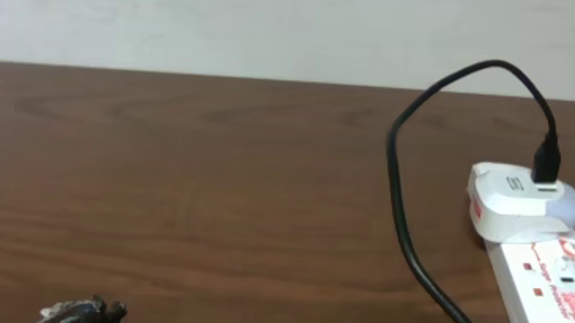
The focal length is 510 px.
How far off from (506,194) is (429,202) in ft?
0.268

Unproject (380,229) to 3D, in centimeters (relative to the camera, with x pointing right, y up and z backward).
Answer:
(7.0, -5.0, -37.4)

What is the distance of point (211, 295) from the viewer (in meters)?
0.326

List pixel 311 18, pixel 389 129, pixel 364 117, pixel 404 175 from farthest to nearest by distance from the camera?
pixel 311 18 > pixel 364 117 > pixel 389 129 > pixel 404 175

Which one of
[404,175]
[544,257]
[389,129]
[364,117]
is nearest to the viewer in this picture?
[544,257]

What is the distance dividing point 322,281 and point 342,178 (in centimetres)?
12.1

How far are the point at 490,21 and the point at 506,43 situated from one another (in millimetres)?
34

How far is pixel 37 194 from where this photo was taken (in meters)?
0.426

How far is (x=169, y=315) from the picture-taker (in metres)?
0.315

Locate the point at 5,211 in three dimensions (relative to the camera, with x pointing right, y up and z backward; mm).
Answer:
(-205, -37, -409)

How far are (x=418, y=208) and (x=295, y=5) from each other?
29.8cm

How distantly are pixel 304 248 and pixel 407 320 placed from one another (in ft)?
0.297

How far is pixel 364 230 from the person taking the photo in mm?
373

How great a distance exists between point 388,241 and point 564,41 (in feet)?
1.215

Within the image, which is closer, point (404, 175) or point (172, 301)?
point (172, 301)

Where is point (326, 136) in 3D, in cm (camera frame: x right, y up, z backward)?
(4.0, 2.4, -49.5)

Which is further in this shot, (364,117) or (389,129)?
(364,117)

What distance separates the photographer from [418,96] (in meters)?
0.570

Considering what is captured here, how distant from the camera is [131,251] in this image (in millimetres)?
365

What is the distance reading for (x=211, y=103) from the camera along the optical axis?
566mm

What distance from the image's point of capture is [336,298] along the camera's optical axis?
31.9cm

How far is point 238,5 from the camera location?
1.932ft
